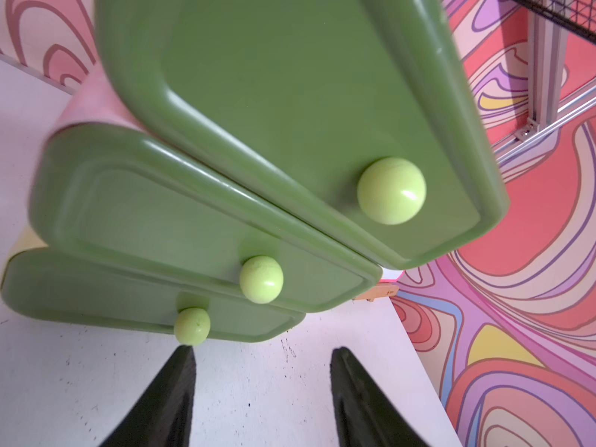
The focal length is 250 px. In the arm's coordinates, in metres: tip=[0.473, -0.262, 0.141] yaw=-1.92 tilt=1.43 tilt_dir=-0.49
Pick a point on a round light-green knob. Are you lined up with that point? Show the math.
Round light-green knob: at (391, 183)
Spot straight below the gripper: (130, 434)
Gap right in the image ≈ -0.004 m
Gap up in the image ≈ 0.035 m
Image right, in the arm's axes = (cos(yaw), sin(yaw)) = (cos(-1.92), sin(-1.92)) = (-0.342, -0.940)
Image up, in the arm's axes = (-sin(yaw), cos(yaw)) = (0.940, -0.342)
Move = gap right * image right + gap up * image up = -0.004 * (-0.342, -0.940) + 0.035 * (0.940, -0.342) = (0.034, -0.008) m
New position = tip + move = (0.473, -0.262) + (0.034, -0.008) = (0.507, -0.270) m
Distance to move = sqrt(0.034^2 + (-0.008)^2) = 0.035 m
Lined up (within 0.02 m)? 0.035 >= 0.02, so no
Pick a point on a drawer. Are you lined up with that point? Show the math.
Drawer: at (130, 207)
Spot straight below the gripper: (130, 434)
Gap right in the image ≈ -0.069 m
Gap up in the image ≈ 0.031 m
Image right, in the arm's axes = (cos(yaw), sin(yaw)) = (cos(-1.92), sin(-1.92)) = (-0.342, -0.940)
Image up, in the arm's axes = (-sin(yaw), cos(yaw)) = (0.940, -0.342)
Move = gap right * image right + gap up * image up = -0.069 * (-0.342, -0.940) + 0.031 * (0.940, -0.342) = (0.053, 0.054) m
New position = tip + move = (0.473, -0.262) + (0.053, 0.054) = (0.526, -0.208) m
Distance to move = sqrt(0.053^2 + 0.054^2) = 0.076 m
Lined up (within 0.02 m)? 0.076 >= 0.02, so no
